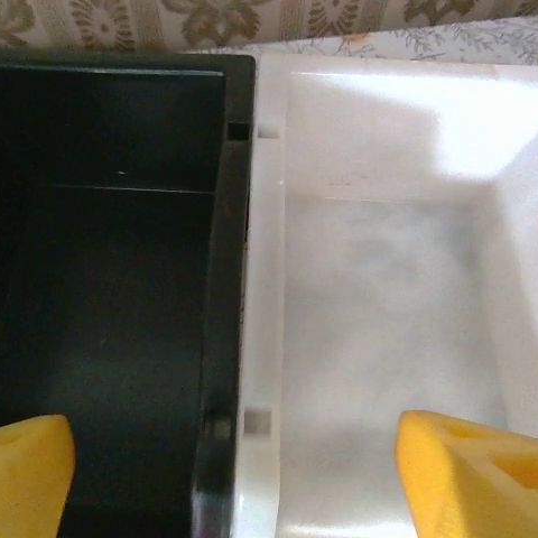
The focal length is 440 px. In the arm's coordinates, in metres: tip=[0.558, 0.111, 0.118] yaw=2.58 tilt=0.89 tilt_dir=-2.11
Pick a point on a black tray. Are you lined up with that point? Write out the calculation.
Black tray: pixel (70, 280)
Spot straight below the gripper: (236, 440)
Error right in the picture ≈ -0.076 m
Error up in the picture ≈ 0.075 m
Picture right, in the arm's axes = (cos(yaw), sin(yaw)) = (cos(2.58), sin(2.58)) = (-0.846, 0.533)
Picture up, in the arm's axes = (-sin(yaw), cos(yaw)) = (-0.533, -0.846)
Move = error right × picture right + error up × picture up = -0.076 × (-0.846, 0.533) + 0.075 × (-0.533, -0.846) = (0.024, -0.104) m
Goal = tip + move = (0.558, 0.111) + (0.024, -0.104) = (0.582, 0.007) m
Distance to move = √(0.024² + (-0.104)²) = 0.107 m
Lined up (within 0.02 m)? 0.107 ≥ 0.02, so no
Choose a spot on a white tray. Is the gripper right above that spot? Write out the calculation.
White tray: pixel (395, 123)
Spot straight below the gripper: (236, 440)
Error right in the picture ≈ 0.065 m
Error up in the picture ≈ 0.116 m
Picture right, in the arm's axes = (cos(yaw), sin(yaw)) = (cos(2.58), sin(2.58)) = (-0.846, 0.533)
Picture up, in the arm's axes = (-sin(yaw), cos(yaw)) = (-0.533, -0.846)
Move = error right × picture right + error up × picture up = 0.065 × (-0.846, 0.533) + 0.116 × (-0.533, -0.846) = (-0.117, -0.063) m
Goal = tip + move = (0.558, 0.111) + (-0.117, -0.063) = (0.441, 0.048) m
Distance to move = √((-0.117)² + (-0.063)²) = 0.133 m
Lined up (within 0.02 m)? 0.133 ≥ 0.02, so no
